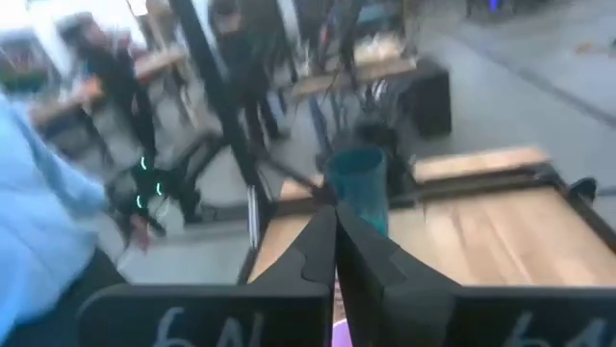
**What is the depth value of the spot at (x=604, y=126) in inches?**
It's about 85.3 inches away.

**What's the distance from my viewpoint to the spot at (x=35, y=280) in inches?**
24.6 inches, roughly.

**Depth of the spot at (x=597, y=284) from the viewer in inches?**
That's 19.8 inches.

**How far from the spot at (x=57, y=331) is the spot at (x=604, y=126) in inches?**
The distance is about 122.6 inches.

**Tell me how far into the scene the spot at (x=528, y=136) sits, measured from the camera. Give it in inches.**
90.5 inches from the camera.

